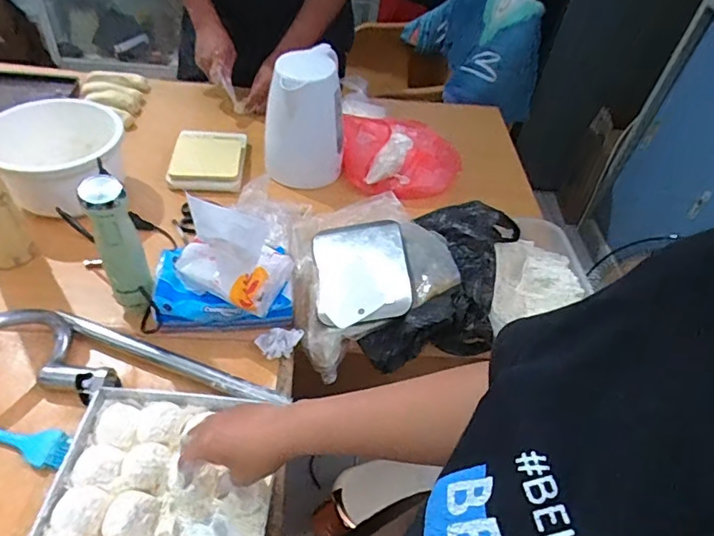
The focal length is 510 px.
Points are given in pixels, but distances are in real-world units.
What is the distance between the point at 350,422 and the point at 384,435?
3.3cm

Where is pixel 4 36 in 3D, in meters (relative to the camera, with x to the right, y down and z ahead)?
(-1.457, -0.956, 2.091)

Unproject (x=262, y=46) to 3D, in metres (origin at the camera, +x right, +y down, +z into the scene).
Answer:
(-0.213, -0.501, 1.141)

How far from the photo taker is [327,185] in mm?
951

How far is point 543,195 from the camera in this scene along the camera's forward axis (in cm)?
236.8

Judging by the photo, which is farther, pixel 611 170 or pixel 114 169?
pixel 611 170

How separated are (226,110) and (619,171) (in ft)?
5.55

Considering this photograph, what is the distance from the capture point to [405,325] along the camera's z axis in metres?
0.67

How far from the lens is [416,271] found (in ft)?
2.43

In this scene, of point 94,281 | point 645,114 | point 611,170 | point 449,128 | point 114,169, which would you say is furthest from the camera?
point 611,170

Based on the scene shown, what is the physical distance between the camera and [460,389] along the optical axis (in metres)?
0.45

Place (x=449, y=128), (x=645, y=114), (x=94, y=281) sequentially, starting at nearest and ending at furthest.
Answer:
(x=94, y=281), (x=449, y=128), (x=645, y=114)

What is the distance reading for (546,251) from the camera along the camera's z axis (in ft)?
2.76

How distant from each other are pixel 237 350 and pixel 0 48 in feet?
7.17

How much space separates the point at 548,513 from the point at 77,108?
3.021ft

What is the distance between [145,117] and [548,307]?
84.4cm

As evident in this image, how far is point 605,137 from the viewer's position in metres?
2.07

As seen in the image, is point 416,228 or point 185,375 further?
point 416,228

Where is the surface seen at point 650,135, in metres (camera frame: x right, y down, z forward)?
(1.072, -0.486, 1.847)

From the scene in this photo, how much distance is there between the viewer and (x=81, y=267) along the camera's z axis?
761 millimetres

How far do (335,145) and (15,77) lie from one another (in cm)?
74.9

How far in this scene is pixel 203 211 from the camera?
1.979 feet

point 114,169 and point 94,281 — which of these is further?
point 114,169
